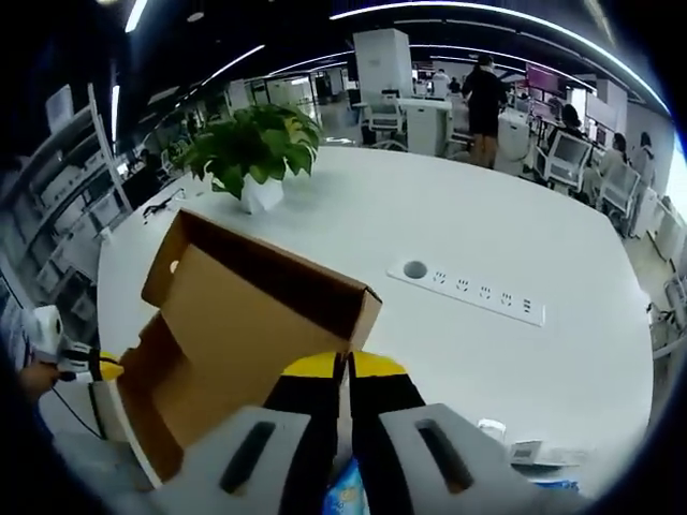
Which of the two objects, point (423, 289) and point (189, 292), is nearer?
point (189, 292)

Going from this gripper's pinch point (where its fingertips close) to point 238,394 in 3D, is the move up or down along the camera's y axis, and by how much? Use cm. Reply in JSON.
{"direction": "down", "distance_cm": 6.8}

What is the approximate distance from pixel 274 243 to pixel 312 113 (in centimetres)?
567.7

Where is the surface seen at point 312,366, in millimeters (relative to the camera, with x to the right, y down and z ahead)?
(-14, 52, 94)

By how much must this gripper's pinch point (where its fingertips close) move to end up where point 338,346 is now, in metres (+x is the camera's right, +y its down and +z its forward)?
(-0.015, 0.010, 0.022)

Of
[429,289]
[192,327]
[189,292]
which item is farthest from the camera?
[429,289]

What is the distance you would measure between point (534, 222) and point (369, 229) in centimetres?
43.5

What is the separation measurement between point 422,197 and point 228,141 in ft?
1.610

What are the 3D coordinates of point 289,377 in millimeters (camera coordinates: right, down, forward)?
(-23, 53, 84)

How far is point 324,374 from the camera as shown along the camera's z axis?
3.44 inches

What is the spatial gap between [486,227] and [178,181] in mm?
1674

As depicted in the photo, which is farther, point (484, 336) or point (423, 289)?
point (423, 289)

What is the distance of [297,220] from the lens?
541 millimetres

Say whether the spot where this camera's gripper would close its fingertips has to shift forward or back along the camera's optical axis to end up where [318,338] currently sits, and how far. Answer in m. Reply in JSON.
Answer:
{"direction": "forward", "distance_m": 0.030}

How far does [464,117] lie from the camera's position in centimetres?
207.2

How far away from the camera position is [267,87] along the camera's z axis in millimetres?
4763

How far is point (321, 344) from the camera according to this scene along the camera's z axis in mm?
155

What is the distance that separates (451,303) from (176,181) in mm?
1701

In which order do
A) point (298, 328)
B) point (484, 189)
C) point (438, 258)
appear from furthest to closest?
point (484, 189) → point (438, 258) → point (298, 328)

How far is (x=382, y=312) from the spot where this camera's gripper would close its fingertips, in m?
0.204

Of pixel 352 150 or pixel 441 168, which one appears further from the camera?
pixel 352 150

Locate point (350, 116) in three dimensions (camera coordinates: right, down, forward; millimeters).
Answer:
(139, -2952, 4218)

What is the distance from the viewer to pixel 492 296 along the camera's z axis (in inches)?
12.09

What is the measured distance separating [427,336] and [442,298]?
72 millimetres

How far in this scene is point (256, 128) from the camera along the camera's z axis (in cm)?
43.1

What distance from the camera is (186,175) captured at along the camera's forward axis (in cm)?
125.1

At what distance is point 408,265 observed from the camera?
0.386 meters
